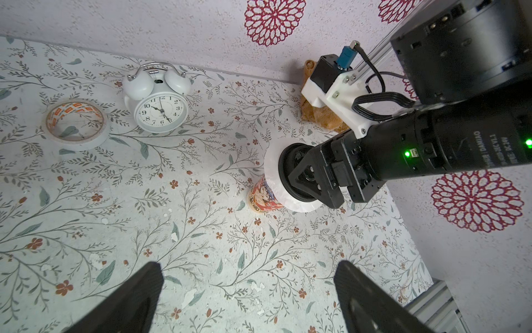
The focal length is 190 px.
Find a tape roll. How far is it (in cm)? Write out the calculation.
Location: (76, 126)
Edge pixels: (68, 100), (83, 150)
Span in the image = sqrt((83 - 68)**2 + (150 - 100)**2) = 52 px
Real span ~ 9.7 cm
Depth = focal length * real span / span in the image = 190 * 9.7 / 52 = 35.4 cm
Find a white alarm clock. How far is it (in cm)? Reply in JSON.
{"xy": [156, 88], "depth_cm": 31.9}
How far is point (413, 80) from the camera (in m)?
0.139
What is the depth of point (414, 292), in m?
0.509
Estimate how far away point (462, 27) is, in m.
0.109
